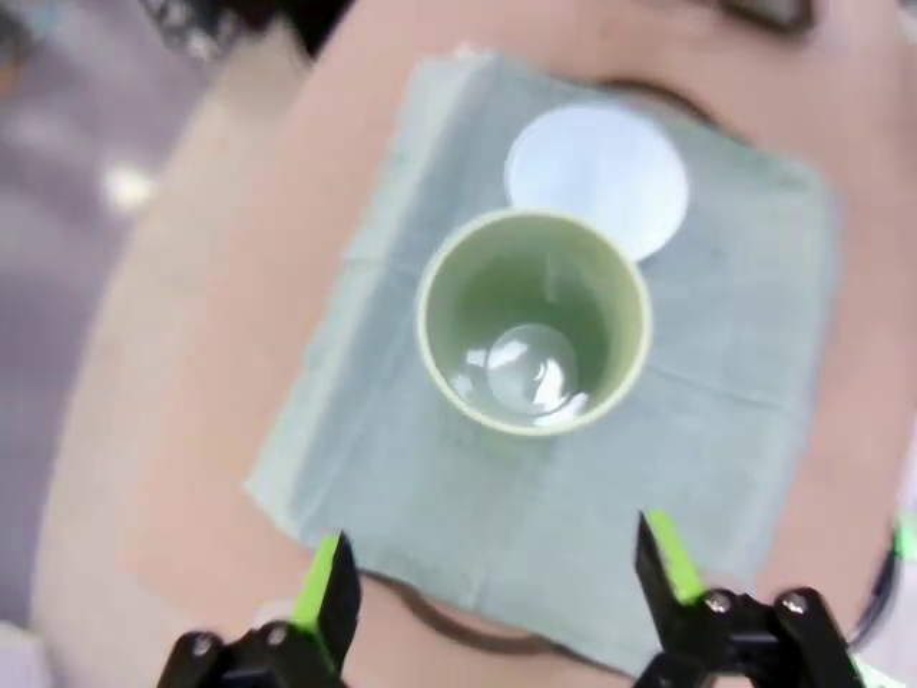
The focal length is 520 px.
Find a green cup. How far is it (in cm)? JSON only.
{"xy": [536, 316], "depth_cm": 33.4}
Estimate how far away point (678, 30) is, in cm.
38.4
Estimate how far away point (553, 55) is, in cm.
39.1
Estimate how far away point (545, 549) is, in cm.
32.5
